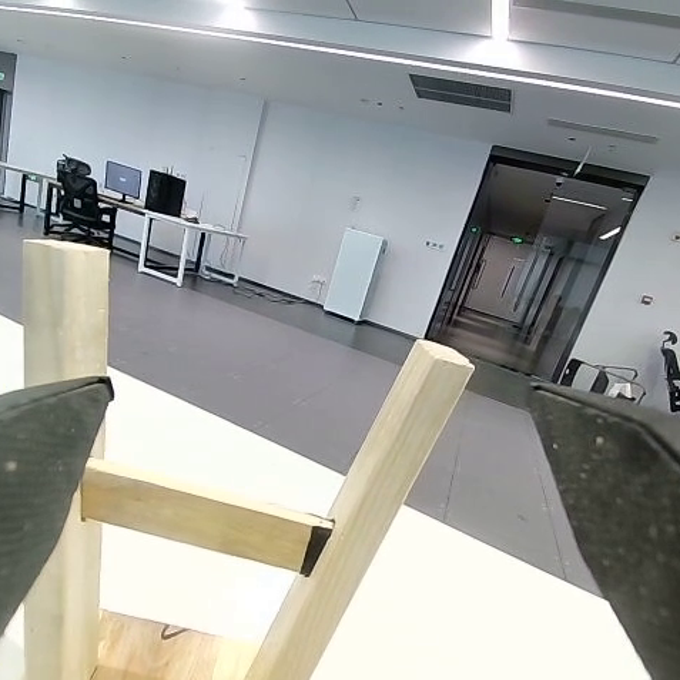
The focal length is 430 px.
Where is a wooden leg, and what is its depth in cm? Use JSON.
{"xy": [431, 381], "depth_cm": 17.2}
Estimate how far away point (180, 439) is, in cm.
49.3
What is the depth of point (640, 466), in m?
0.064
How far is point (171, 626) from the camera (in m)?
0.254
